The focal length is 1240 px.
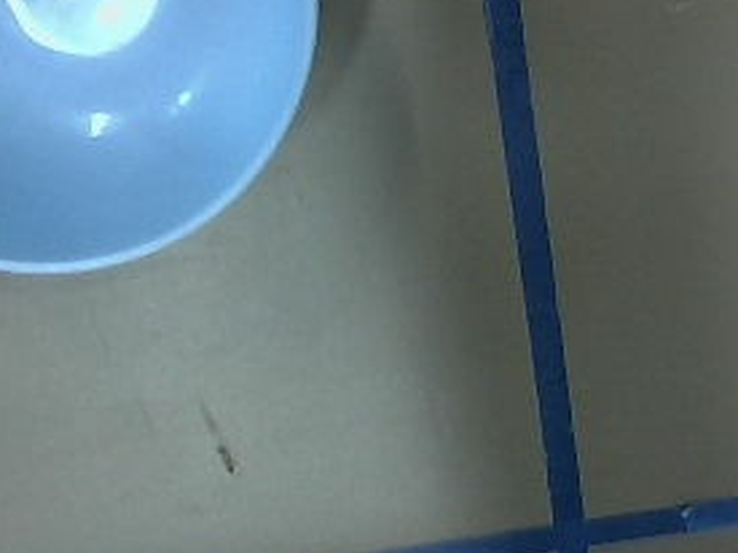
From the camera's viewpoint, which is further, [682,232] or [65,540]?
[65,540]

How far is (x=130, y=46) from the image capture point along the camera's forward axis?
13.91 inches

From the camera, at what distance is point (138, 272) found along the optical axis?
380mm

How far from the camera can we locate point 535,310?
1.250 ft

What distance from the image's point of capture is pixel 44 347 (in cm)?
38.7

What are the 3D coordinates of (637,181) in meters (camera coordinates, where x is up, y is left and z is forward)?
(0.028, -0.080, 0.367)

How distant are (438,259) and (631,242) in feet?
0.192

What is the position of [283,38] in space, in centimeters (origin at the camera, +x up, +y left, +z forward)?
(6.1, 2.2, 31.9)

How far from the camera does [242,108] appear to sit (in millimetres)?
332

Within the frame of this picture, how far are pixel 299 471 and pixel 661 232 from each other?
13.5 centimetres

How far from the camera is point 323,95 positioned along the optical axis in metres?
0.361

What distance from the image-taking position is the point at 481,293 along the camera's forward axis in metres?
0.379

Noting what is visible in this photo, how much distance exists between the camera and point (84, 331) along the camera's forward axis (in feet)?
1.265

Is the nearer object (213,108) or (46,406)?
(213,108)

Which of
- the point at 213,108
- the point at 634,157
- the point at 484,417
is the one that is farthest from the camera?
the point at 484,417

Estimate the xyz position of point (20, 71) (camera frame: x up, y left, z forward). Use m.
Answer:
(0.058, 0.098, 0.354)

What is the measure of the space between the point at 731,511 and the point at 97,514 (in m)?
0.201

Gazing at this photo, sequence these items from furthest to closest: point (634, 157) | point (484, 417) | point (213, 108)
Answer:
point (484, 417), point (634, 157), point (213, 108)

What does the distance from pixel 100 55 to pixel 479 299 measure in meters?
0.132

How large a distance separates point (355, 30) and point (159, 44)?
0.055 m

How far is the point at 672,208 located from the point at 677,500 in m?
0.098

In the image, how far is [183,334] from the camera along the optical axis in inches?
15.16
